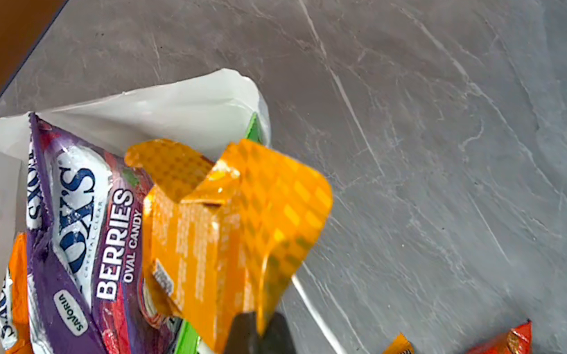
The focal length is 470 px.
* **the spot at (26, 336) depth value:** 10.4 in
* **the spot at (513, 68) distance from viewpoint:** 20.0 in
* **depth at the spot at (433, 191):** 19.0 in
